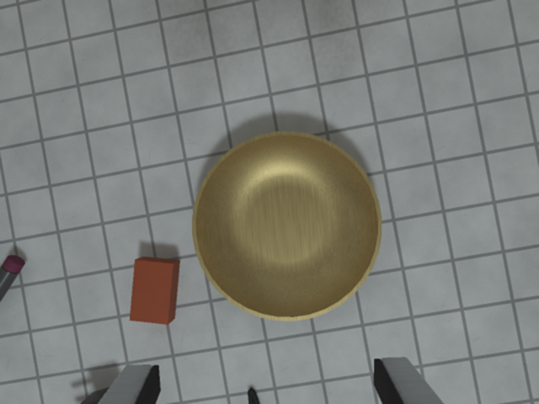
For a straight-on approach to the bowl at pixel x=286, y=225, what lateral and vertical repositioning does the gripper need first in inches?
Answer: right 0.7 inches / up 0.1 inches
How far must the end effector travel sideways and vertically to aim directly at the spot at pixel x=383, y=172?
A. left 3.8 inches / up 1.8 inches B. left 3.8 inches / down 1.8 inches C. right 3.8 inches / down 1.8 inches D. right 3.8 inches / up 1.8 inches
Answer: D
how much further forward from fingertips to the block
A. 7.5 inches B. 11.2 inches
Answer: A
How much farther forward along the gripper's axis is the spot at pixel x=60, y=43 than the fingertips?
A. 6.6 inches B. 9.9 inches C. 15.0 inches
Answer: B
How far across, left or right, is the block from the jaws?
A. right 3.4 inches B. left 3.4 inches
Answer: B
